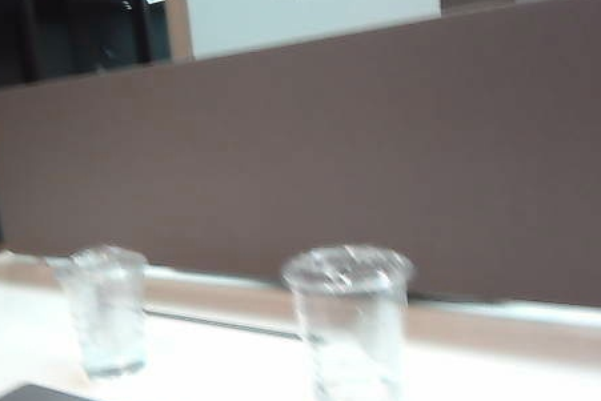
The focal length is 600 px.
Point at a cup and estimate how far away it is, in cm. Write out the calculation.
Position in the image: (100, 279)
Endpoints: (93, 248), (132, 370)
Size in the image = sqrt((132 - 93)^2 + (370 - 248)^2) = 128 px
Real size: about 13.7 cm
Distance from the camera = focal length * real size / size in the image = 600 * 13.7 / 128 = 64.2 cm
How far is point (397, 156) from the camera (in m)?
0.693
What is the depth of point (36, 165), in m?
1.097
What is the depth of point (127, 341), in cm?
63.1
